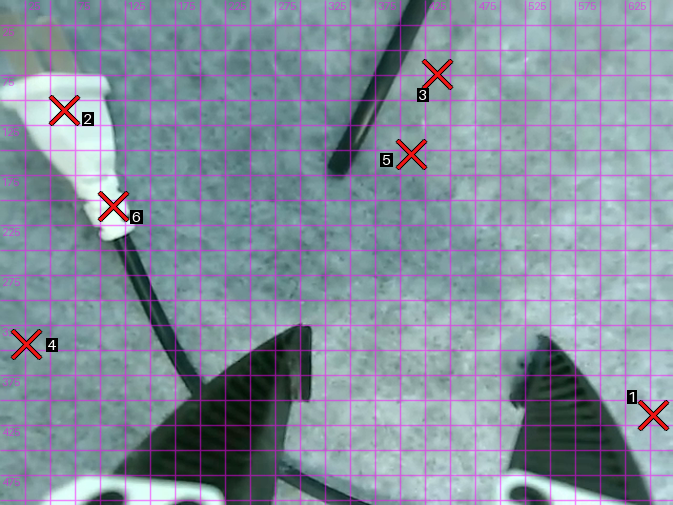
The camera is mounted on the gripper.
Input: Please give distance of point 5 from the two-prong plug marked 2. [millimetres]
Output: 81 mm.
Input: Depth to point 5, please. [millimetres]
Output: 125 mm.
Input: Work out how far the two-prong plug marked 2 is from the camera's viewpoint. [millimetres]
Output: 103 mm.
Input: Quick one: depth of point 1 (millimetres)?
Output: 139 mm.
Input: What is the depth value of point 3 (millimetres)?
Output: 121 mm.
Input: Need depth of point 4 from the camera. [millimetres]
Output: 131 mm.
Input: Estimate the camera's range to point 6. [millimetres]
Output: 115 mm.
